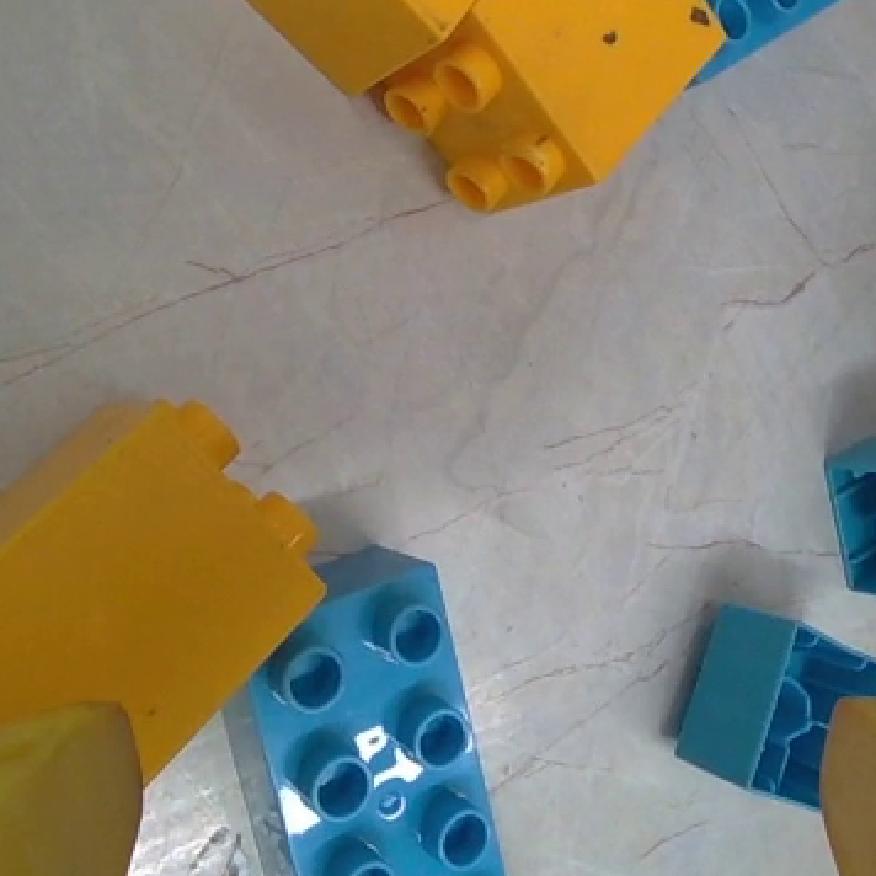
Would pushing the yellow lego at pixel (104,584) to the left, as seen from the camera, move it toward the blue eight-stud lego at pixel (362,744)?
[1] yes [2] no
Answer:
2
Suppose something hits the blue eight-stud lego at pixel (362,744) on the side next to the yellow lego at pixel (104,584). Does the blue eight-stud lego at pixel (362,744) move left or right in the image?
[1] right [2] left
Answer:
1
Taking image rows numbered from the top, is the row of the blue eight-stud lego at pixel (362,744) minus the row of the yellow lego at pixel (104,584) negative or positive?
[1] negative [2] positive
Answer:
2
